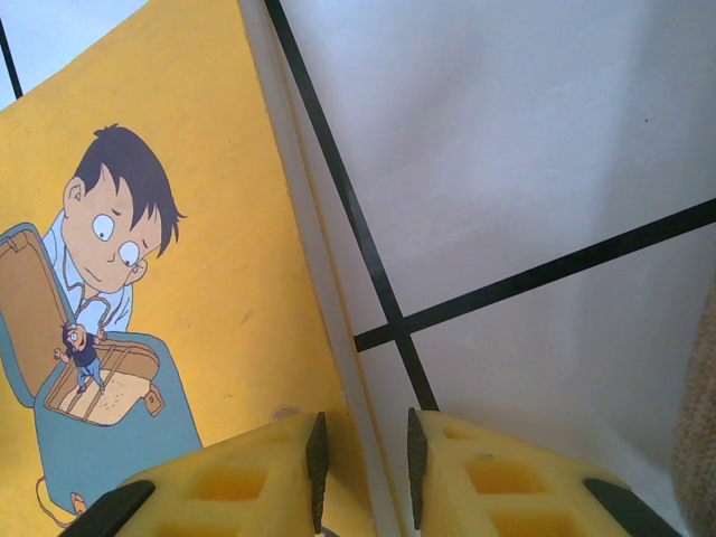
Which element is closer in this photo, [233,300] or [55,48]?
[233,300]

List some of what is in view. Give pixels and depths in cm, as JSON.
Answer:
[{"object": "book", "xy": [168, 280], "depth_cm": 11.1}]

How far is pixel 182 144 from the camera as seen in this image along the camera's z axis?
0.354ft

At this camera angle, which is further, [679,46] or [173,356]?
[173,356]

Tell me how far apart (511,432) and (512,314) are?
25 millimetres

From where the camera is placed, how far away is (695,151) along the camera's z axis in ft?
0.265

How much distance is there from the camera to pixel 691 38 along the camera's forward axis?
0.266ft

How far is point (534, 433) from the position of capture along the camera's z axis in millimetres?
92

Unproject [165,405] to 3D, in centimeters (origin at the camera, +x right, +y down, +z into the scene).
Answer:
(-5.0, 3.4, 11.4)

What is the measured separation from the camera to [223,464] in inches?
2.74

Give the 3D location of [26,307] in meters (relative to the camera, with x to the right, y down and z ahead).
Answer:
(-0.103, 0.011, 0.136)

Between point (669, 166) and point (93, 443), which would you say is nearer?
point (669, 166)

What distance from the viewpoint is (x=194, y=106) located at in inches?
4.20

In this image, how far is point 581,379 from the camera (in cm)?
8.9

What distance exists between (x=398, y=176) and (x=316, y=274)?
30mm

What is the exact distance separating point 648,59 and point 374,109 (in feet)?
0.184

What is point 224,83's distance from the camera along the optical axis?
10.3 cm

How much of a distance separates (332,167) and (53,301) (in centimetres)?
9.4
